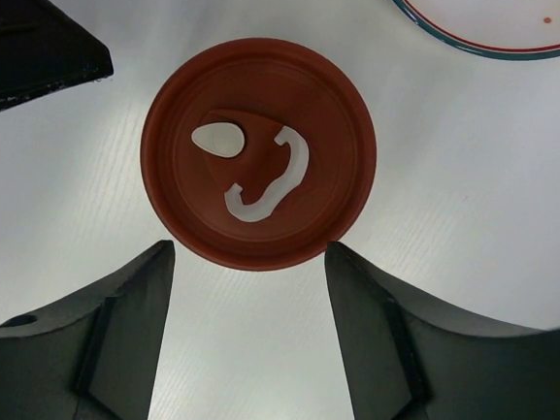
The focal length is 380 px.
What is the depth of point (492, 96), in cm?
23.1
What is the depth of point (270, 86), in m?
0.17
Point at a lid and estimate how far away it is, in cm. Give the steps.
Position in the image: (254, 190)
Endpoints: (141, 154), (375, 154)
Size in the image = 375 - 141 = 234 px
True size ~ 11.3 cm
Distance from the camera = focal length * true size / size in the image = 380 * 11.3 / 234 = 18.4 cm
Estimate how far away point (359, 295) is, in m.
0.10
